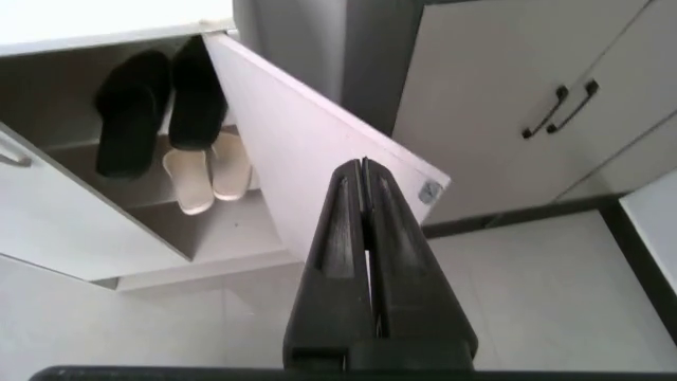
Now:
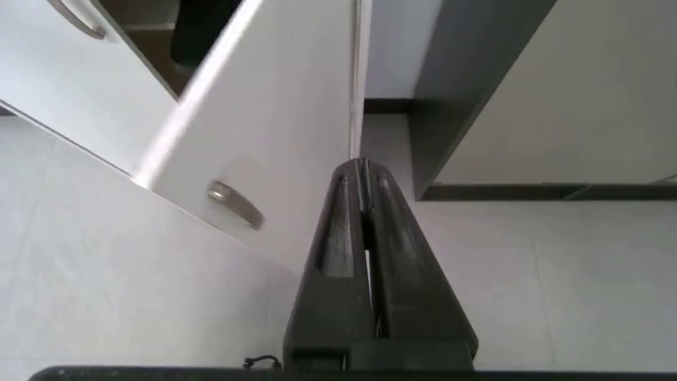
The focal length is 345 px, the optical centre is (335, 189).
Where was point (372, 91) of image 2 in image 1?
hidden
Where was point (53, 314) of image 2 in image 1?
out of view
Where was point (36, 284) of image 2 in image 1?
out of view
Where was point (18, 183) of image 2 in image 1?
out of view
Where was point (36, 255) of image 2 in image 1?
out of view
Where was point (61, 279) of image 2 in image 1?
out of view
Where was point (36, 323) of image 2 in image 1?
out of view
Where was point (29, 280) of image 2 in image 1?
out of view
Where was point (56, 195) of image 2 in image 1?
out of view
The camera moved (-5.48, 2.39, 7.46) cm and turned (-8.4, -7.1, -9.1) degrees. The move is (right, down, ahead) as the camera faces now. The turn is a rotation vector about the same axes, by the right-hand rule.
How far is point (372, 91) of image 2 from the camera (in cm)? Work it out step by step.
Same point in image 1: hidden, so can't triangulate
Estimated depth ≈ 101.6 cm
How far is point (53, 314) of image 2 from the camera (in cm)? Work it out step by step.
Same point in image 1: out of view, so can't triangulate
Estimated depth ≈ 92.8 cm
